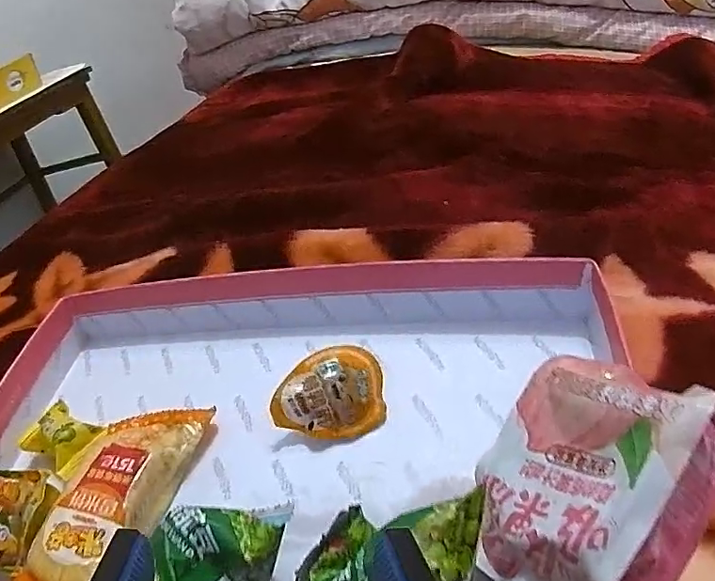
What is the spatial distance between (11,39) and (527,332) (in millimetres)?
1841

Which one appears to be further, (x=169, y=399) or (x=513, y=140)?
(x=513, y=140)

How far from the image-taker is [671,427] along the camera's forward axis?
12.5 cm

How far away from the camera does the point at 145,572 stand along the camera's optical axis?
9.7 centimetres

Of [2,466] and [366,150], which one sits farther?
[366,150]

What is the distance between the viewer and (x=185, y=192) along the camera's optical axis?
1.669 feet

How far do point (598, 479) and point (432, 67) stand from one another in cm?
61.9

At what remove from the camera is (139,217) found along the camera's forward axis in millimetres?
465

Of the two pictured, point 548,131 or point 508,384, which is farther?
point 548,131

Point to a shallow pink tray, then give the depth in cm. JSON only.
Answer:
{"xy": [600, 307], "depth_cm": 22.9}

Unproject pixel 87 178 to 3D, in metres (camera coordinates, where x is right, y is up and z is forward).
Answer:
(-0.857, 0.396, 1.728)

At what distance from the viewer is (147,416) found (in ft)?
0.795

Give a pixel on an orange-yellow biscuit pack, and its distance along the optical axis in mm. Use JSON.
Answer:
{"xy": [119, 486], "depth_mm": 194}

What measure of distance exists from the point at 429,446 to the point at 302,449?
0.166 feet

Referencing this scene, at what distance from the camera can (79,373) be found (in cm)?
28.8

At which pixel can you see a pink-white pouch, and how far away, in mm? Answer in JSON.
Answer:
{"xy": [585, 505], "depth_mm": 134}

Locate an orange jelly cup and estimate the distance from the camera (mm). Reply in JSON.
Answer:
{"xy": [326, 392], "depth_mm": 226}

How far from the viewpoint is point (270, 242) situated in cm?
36.2

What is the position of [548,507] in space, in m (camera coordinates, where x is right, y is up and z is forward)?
(0.054, -0.057, 0.146)

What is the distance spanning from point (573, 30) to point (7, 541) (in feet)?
3.156

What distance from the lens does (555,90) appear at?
23.13 inches
